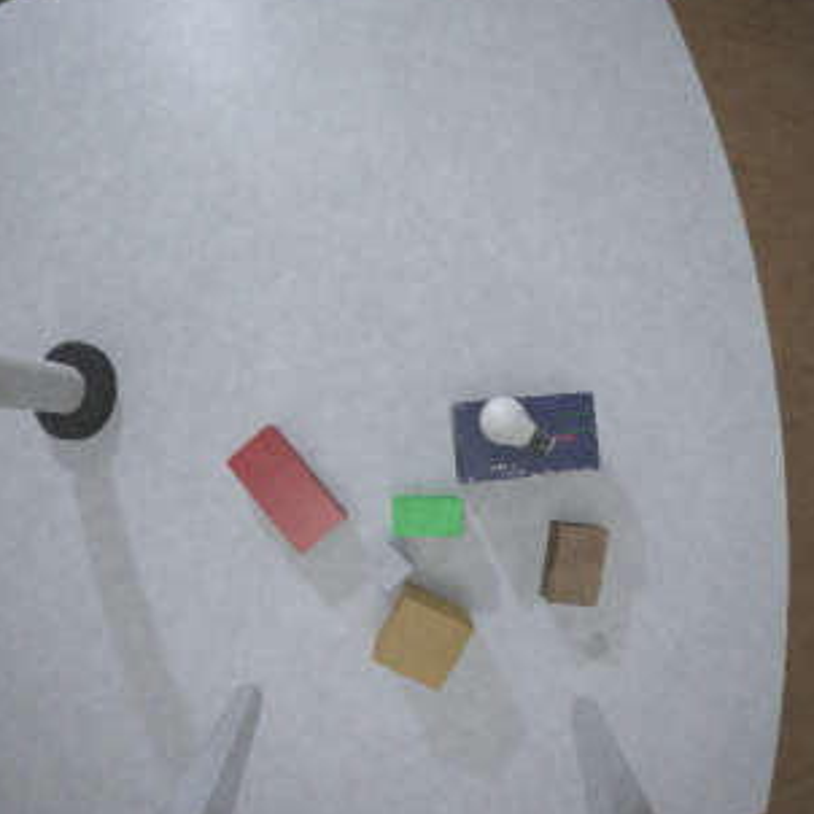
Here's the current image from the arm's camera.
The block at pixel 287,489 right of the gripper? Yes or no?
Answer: No
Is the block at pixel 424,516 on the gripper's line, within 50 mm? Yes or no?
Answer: No
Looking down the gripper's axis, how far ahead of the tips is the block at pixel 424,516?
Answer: 281 mm
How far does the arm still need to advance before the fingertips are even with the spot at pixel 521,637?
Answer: 279 mm
